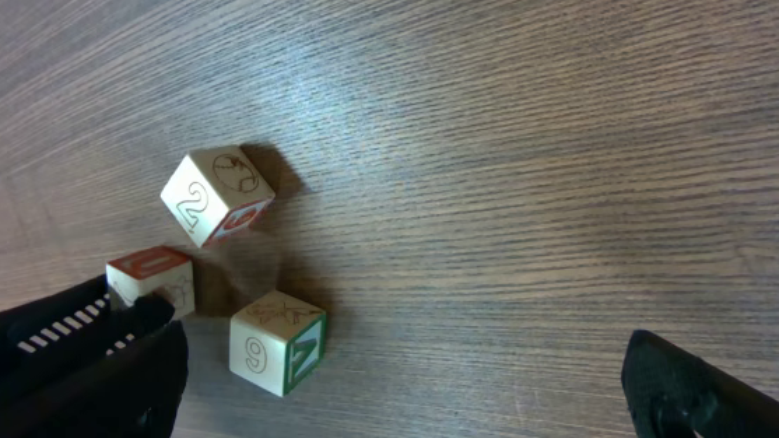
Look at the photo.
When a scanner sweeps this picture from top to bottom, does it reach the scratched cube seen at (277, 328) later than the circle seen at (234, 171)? yes
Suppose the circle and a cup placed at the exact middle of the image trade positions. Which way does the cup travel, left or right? left
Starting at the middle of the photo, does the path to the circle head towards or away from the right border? away from
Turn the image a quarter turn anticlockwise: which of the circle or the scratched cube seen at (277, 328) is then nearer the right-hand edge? the scratched cube
